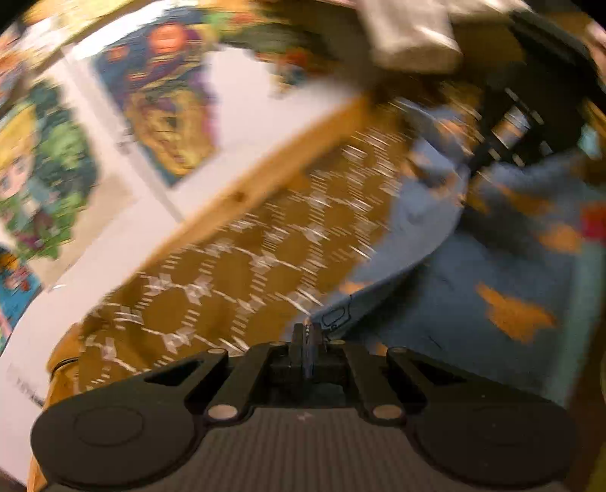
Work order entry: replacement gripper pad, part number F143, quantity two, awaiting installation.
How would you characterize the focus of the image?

Soft and somewhat blurry.

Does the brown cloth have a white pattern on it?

Yes, it has a white pattern.

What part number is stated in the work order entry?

F143

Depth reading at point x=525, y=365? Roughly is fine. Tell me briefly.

Estimated at 18 cm.

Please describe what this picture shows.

A black gripper is positioned over blue fabric with orange patches, beside a brown patterned cloth and a white surface bearing colorful illustrations, while another black device is visible at the upper right.

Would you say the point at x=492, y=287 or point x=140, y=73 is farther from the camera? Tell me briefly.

Farther: point x=140, y=73

